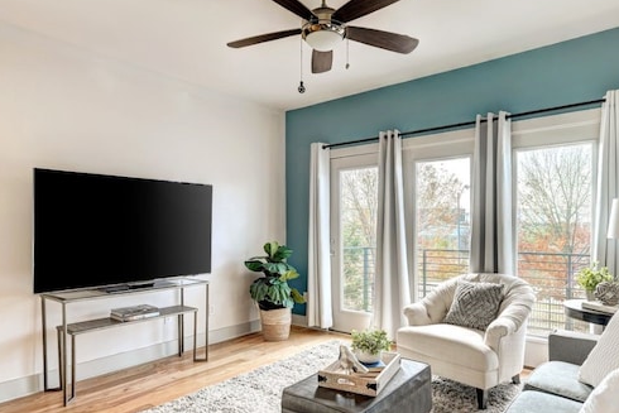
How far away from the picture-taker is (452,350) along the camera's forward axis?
2.78 metres

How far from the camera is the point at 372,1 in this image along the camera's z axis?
228cm

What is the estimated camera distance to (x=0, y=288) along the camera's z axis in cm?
302

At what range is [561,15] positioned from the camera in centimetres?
297

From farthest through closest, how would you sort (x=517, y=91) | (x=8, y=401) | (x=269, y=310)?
(x=269, y=310)
(x=517, y=91)
(x=8, y=401)

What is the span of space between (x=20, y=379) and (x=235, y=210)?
2.48m

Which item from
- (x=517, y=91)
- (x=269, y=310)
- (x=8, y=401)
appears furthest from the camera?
(x=269, y=310)

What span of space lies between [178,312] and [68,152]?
5.24 feet

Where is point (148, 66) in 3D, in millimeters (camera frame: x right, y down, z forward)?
(-1476, -1280, 3912)

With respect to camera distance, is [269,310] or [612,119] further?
[269,310]

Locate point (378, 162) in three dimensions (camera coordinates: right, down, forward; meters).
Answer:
(0.74, -0.47, 4.44)

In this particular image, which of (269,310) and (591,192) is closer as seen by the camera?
(591,192)

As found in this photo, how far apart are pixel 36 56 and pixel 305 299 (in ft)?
11.3

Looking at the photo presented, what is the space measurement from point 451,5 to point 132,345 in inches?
149

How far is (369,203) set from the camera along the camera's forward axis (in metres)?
4.72

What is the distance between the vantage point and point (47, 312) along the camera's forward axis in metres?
3.22

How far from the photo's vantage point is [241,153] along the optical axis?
487cm

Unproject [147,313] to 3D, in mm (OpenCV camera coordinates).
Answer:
(-1344, 895, 3410)

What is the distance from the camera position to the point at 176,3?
283 cm

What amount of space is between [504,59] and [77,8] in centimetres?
339

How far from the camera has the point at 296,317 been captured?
17.0 ft

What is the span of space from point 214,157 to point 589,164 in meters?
3.53

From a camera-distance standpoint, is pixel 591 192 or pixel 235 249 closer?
pixel 591 192
